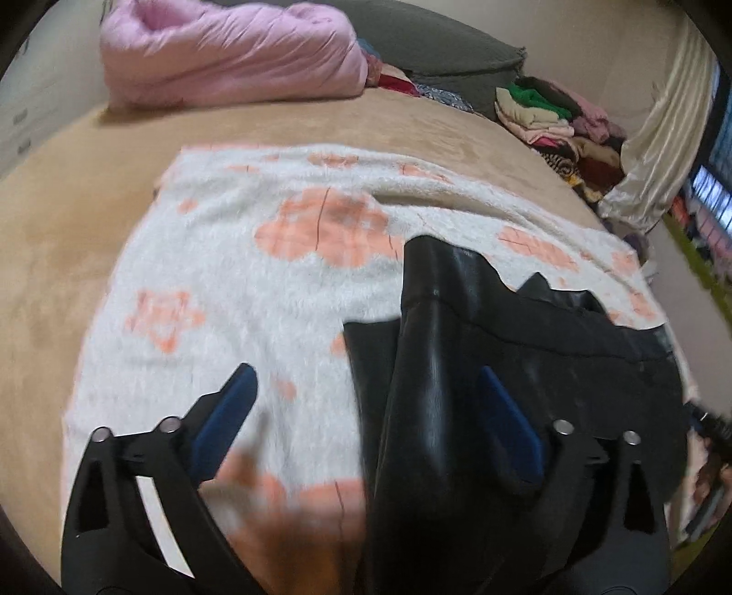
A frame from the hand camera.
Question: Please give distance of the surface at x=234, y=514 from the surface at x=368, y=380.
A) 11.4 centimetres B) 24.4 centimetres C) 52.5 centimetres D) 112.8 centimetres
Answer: A) 11.4 centimetres

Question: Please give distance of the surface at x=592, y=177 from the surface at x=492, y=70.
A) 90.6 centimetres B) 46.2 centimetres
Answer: A) 90.6 centimetres

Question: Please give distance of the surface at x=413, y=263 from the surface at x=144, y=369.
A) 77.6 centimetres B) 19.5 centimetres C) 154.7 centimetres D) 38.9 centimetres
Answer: B) 19.5 centimetres

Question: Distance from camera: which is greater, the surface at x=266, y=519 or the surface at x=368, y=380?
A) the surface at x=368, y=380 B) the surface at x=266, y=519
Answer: A) the surface at x=368, y=380

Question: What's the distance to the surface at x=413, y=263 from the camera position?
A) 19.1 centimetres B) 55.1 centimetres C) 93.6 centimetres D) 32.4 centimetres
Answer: A) 19.1 centimetres

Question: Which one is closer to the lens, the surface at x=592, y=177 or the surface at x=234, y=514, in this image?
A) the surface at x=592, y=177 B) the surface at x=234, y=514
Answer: B) the surface at x=234, y=514

